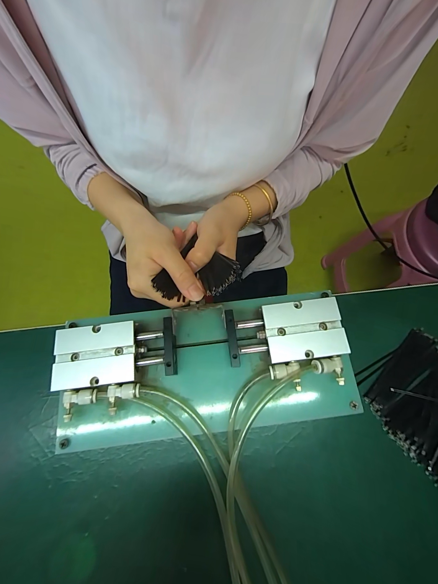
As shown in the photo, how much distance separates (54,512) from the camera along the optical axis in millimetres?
213

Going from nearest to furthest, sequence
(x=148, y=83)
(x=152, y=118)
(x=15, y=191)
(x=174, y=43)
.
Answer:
1. (x=174, y=43)
2. (x=148, y=83)
3. (x=152, y=118)
4. (x=15, y=191)

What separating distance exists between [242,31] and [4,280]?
51.57 inches

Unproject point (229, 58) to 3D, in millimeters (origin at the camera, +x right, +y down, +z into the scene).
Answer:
(8, -176, 183)

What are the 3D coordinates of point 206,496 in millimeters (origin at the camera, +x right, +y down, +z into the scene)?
(-12, 185, 221)

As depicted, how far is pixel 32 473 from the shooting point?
221 mm

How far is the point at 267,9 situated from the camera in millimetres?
163

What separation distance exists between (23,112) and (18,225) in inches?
53.46

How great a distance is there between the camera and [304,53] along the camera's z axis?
0.627 feet

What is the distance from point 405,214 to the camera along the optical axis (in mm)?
683

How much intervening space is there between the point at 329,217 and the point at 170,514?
119.8 centimetres

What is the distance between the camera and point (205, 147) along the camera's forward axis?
0.24 metres

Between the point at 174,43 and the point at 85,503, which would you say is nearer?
the point at 174,43

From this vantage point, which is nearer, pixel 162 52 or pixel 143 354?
pixel 162 52

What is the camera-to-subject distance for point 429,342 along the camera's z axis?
257 millimetres

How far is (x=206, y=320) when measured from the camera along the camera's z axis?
0.25 meters

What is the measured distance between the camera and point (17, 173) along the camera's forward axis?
1.30 metres

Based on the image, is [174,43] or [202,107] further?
[202,107]

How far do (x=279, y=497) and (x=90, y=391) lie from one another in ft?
0.65

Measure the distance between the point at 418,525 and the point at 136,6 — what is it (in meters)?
0.47

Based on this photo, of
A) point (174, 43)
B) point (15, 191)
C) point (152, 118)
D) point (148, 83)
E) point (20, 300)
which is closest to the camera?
point (174, 43)

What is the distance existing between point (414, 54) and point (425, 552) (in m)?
0.44

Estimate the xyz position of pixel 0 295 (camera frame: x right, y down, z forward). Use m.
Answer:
(-0.909, 0.014, 1.011)
